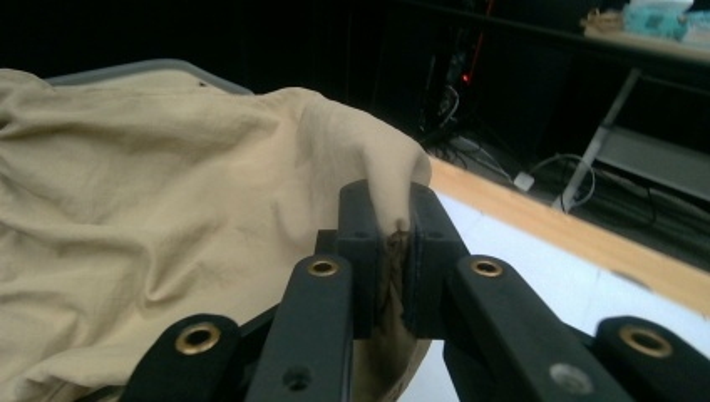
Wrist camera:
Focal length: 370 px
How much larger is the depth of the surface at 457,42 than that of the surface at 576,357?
Around 171.5 cm
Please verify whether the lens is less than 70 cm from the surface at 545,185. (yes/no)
No
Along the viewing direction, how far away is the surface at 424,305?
Around 8.0 cm
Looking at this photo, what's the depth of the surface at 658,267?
Around 37.3 cm
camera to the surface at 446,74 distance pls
Around 176.8 cm
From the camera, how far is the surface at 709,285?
Around 35.6 cm
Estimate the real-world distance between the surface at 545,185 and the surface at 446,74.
Around 69.6 cm
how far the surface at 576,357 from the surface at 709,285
Around 44.6 cm
